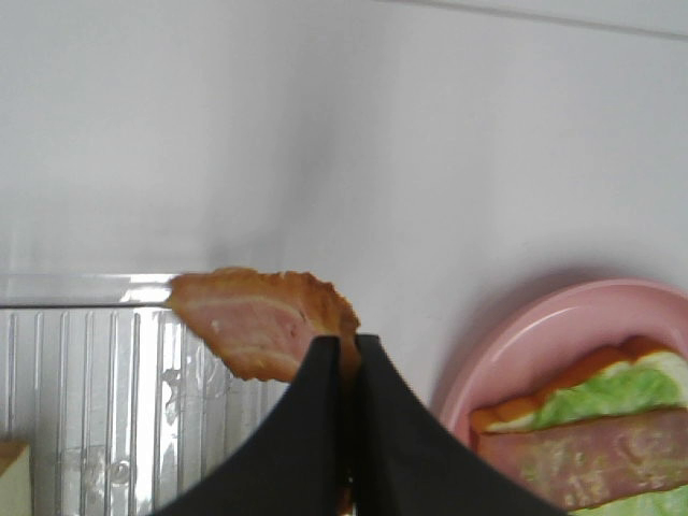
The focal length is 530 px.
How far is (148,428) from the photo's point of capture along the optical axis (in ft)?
0.860

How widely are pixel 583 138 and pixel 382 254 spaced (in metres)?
0.135

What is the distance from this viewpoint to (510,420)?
0.275 meters

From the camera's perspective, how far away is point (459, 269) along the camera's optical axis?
0.965 ft

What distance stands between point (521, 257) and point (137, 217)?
0.679ft

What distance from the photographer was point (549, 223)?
11.96 inches

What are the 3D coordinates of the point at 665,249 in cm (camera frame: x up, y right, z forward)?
(-0.9, 19.3, 31.9)

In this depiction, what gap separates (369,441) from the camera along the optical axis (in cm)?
7.8

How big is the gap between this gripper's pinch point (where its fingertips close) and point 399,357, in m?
0.174

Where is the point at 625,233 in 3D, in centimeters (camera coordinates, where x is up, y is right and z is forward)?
(0.0, 16.6, 31.3)

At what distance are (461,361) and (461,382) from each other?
0.93 inches

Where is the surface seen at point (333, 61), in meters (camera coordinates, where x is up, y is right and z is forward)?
(0.090, -0.004, 0.277)

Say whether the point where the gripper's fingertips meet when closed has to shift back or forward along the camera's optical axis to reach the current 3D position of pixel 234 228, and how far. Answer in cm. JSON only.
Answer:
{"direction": "forward", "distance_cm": 14.9}

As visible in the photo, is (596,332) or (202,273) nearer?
(202,273)

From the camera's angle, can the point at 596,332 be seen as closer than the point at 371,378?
No

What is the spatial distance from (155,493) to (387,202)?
0.613 ft

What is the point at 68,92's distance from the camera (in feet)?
0.829

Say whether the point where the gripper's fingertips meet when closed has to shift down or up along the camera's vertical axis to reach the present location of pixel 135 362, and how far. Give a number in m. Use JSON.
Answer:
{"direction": "down", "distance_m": 0.031}

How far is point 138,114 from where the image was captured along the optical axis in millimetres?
259

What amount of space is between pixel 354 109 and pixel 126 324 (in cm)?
15.8

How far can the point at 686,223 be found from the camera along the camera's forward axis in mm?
321

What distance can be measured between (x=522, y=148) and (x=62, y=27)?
24.2 cm

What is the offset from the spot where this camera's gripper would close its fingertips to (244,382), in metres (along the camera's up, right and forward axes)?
(-0.043, -0.049, 0.150)

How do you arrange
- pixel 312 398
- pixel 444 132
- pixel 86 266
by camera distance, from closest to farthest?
pixel 312 398
pixel 86 266
pixel 444 132

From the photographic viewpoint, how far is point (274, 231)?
27.3 centimetres

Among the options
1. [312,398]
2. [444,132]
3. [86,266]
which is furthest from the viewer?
[444,132]
